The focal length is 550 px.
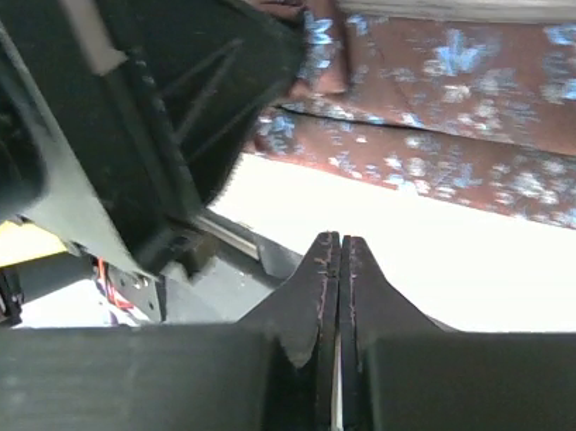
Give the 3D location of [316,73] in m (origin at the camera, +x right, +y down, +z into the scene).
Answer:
(0.010, -0.048, 0.184)

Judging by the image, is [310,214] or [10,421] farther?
[310,214]

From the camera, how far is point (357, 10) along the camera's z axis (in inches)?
7.03

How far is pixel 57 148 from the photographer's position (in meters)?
0.099

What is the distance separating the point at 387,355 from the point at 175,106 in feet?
0.377

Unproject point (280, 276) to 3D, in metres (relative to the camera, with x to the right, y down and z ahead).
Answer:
(-0.003, 0.030, 0.281)

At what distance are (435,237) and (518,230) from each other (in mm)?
33

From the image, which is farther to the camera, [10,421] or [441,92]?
[441,92]

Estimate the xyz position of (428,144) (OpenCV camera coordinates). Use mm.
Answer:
(45, -23, 172)

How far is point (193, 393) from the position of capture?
3.4 centimetres

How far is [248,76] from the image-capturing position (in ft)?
0.541

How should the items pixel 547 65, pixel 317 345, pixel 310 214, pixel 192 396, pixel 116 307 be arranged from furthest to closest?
pixel 116 307 → pixel 310 214 → pixel 547 65 → pixel 317 345 → pixel 192 396

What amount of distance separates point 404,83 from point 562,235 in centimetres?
6.6

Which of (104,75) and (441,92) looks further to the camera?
(441,92)

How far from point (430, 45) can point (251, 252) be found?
0.544ft

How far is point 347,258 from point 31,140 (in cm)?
6.7

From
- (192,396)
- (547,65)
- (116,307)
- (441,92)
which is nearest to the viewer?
(192,396)

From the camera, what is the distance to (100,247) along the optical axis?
11.9 centimetres

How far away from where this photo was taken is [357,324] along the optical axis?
8.6cm

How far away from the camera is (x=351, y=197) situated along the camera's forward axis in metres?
0.212

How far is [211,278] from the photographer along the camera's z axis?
0.323 meters

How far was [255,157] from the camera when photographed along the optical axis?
251 mm

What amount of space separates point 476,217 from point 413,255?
0.112 ft
